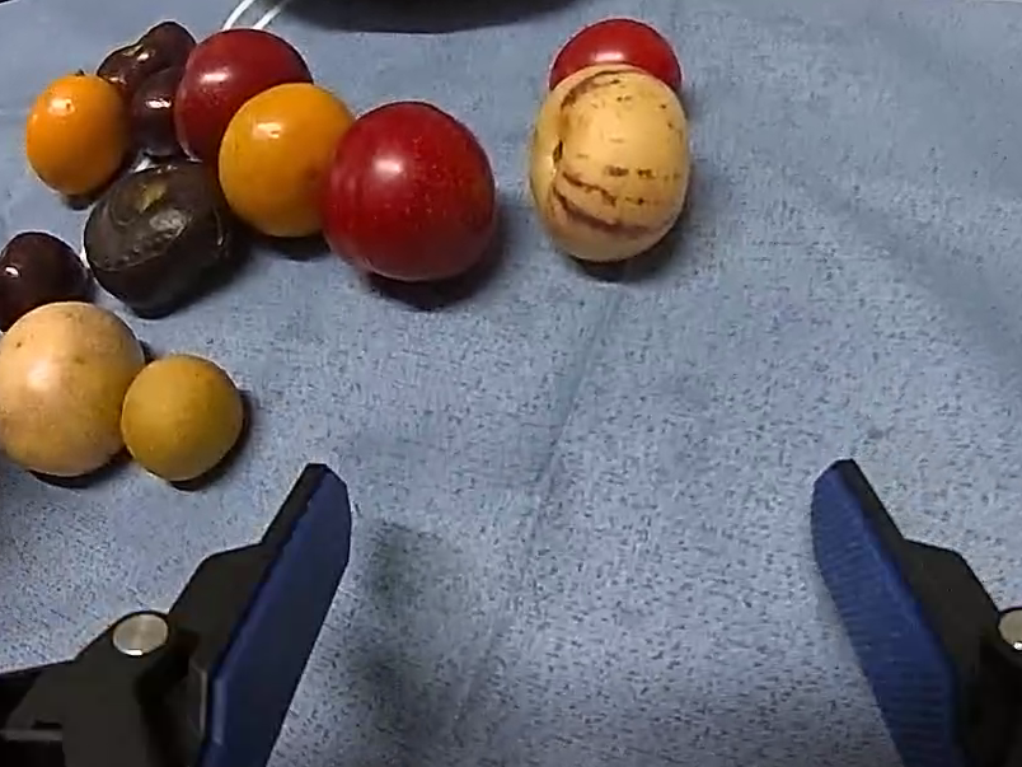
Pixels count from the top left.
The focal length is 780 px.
Suppose something hits the tan round fruit at pixel (x=61, y=387) on the side next to the orange round fruit at pixel (x=284, y=155). Does the tan round fruit at pixel (x=61, y=387) move right or left in the image?
A. right B. left
-> B.
After a left-right flip of the picture, where would the pale streaked oval fruit at pixel (x=609, y=165) sit relative to the dark purple fruit at pixel (x=156, y=233): left or right?
A. right B. left
-> B.
Which of the tan round fruit at pixel (x=61, y=387) or the orange round fruit at pixel (x=284, y=155) would a right-to-left scan of the image pass over first?
A. the tan round fruit B. the orange round fruit
-> B.
In top-left-origin pixel coordinates, would checking whether the y of the tan round fruit at pixel (x=61, y=387) exceeds the y of the pale streaked oval fruit at pixel (x=609, y=165) return true?
A. yes B. no
-> A.
Going left to right through the image, is the pale streaked oval fruit at pixel (x=609, y=165) the first of the glossy red fruit at pixel (x=409, y=192) and the pale streaked oval fruit at pixel (x=609, y=165) you would count?
A. yes B. no
-> B.
For someone opposite the camera, to bring the glossy red fruit at pixel (x=409, y=192) closer to the dark purple fruit at pixel (x=156, y=233), should I say move it to your right or left?
A. left B. right
-> B.
